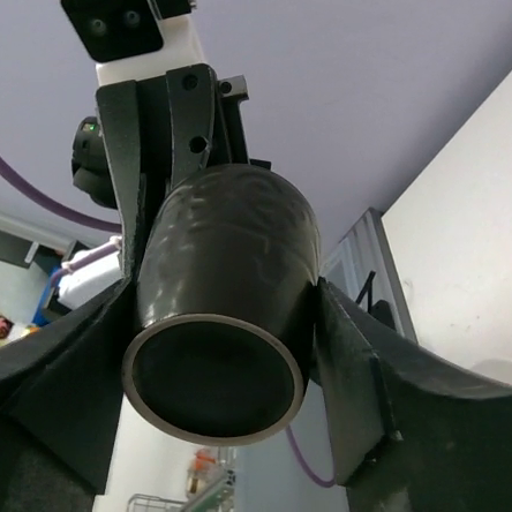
Q: width check, the dark cup vs 10 cm: is it wider
Return JSON.
A: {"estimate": false}
Q: Estimate depth: the dark cup. Answer in cm. Return JSON.
A: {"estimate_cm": 11.6}
Q: How long is the dark cup in reality? Answer in cm. Return JSON.
A: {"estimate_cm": 8.8}
